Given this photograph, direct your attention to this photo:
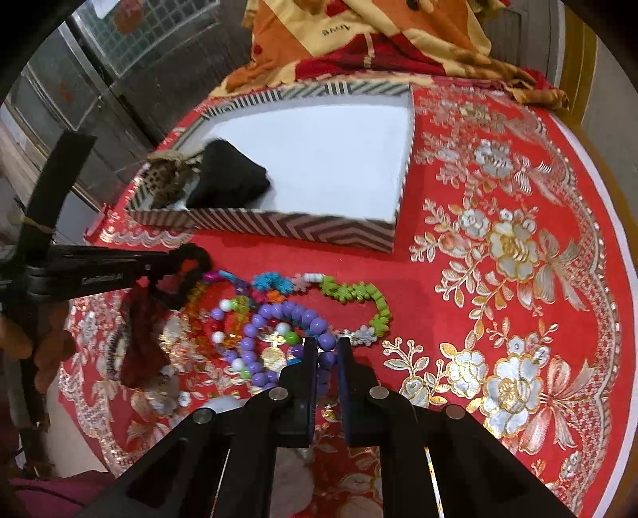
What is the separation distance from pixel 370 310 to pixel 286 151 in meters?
0.20

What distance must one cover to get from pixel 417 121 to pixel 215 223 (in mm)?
252

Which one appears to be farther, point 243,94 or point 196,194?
point 243,94

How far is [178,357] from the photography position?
17.5cm

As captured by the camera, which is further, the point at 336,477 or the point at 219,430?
the point at 336,477

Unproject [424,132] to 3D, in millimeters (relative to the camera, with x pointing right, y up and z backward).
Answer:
(114, 168, -219)

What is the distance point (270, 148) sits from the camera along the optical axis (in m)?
0.25

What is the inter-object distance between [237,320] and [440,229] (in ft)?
0.53

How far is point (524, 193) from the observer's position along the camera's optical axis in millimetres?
161

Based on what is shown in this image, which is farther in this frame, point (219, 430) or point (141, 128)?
point (141, 128)

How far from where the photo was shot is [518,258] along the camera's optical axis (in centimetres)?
14.2

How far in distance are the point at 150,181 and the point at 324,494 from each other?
39.2 centimetres

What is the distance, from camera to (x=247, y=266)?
192 millimetres

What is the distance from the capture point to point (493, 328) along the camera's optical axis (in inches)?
5.13

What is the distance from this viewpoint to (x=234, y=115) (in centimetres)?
31.8

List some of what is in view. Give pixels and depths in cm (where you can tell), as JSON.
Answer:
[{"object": "purple bead bracelet", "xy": [278, 311]}, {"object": "green bead bracelet", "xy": [359, 295]}, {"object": "black scrunchie", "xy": [199, 259], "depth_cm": 19.5}]

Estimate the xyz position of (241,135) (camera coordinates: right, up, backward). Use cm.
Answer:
(-11.4, 20.8, -28.9)

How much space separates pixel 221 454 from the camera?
5.7cm
